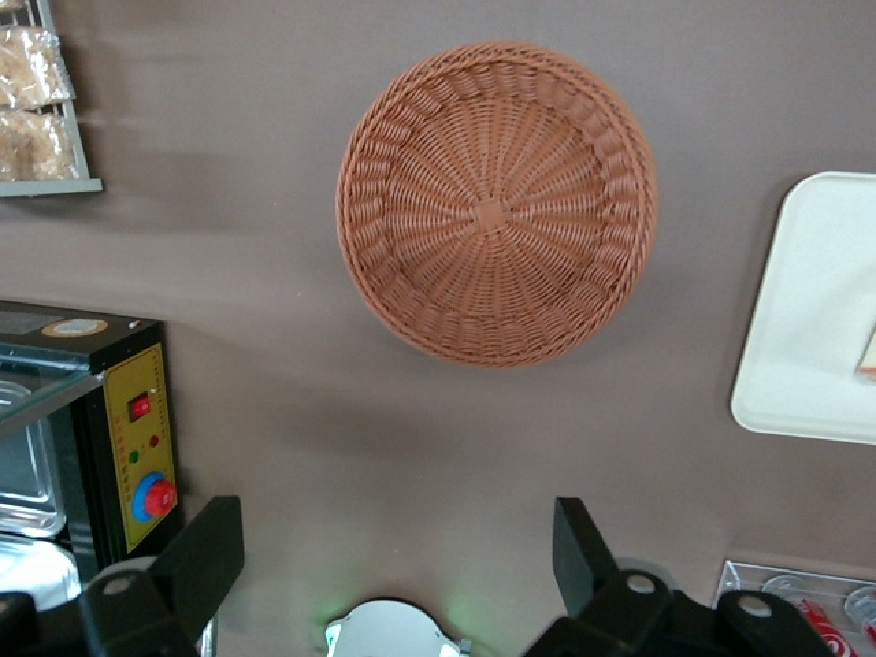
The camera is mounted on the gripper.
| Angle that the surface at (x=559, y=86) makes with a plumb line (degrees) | 25° |
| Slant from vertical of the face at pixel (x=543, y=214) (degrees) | 88° |
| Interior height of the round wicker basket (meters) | 0.045 metres |
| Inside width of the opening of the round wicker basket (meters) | 0.273 metres |
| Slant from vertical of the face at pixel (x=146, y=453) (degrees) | 0° |
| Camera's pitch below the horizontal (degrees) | 70° |
